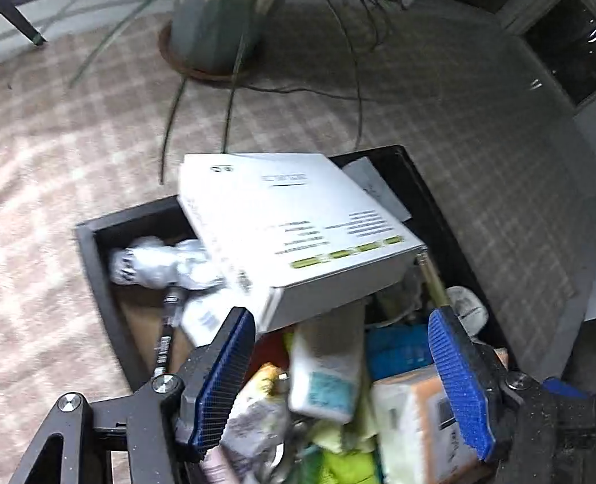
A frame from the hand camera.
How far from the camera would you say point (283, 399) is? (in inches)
7.7

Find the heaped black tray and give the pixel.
(92, 244)

